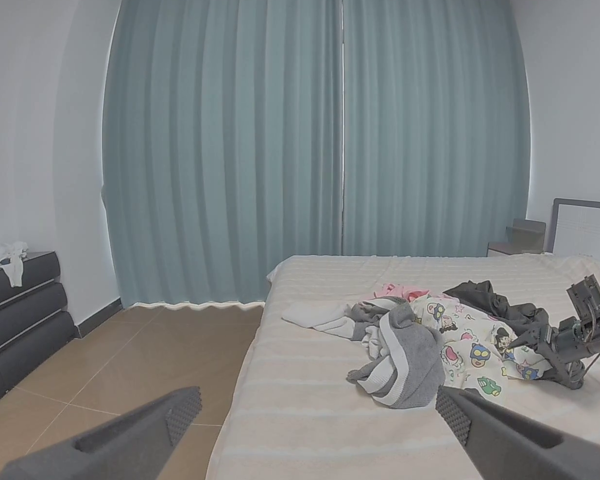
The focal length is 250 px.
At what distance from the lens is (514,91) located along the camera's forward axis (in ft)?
4.970

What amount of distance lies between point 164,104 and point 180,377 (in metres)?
1.653

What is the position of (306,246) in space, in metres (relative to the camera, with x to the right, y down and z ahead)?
(0.041, 0.039, 1.672)

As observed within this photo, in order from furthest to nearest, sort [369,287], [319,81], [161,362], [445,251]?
[445,251] > [319,81] > [161,362] > [369,287]

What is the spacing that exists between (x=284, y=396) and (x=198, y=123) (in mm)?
1676

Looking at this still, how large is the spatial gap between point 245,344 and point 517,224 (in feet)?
7.569

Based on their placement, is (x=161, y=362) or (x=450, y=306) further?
(x=161, y=362)

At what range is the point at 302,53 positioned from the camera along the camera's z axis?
147.0 centimetres

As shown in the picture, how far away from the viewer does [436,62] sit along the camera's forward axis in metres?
1.495

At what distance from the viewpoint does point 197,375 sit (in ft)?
3.319

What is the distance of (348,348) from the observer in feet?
1.713

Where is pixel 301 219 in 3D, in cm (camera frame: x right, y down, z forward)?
(0.9, -13.3, 164.6)

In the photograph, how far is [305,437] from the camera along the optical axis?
290 millimetres

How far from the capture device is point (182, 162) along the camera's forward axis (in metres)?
1.573

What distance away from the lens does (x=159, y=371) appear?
3.304ft

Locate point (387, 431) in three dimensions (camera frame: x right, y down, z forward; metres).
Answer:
(0.123, 0.273, 0.285)

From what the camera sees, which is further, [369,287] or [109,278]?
[109,278]

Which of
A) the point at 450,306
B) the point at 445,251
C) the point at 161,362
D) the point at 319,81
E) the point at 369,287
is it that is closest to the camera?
the point at 450,306

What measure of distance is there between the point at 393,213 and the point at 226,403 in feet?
4.918

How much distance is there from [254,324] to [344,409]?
49.79 inches

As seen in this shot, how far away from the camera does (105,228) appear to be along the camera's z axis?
61.55 inches

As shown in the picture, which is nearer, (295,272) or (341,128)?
(295,272)

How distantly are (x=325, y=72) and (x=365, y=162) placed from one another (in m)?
0.653
